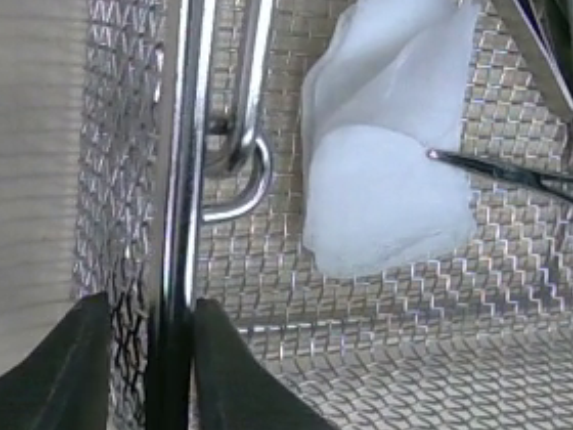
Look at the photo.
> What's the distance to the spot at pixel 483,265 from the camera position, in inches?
About 10.2 inches.
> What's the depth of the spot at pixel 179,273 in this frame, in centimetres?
The spot at pixel 179,273 sits about 12.3 centimetres away.
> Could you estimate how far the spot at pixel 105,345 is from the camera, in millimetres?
Close to 120 millimetres.
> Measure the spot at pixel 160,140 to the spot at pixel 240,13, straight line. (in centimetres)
About 7.7 centimetres.
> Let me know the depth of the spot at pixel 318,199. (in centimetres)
Close to 20.9 centimetres.
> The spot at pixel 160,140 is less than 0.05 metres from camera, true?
no
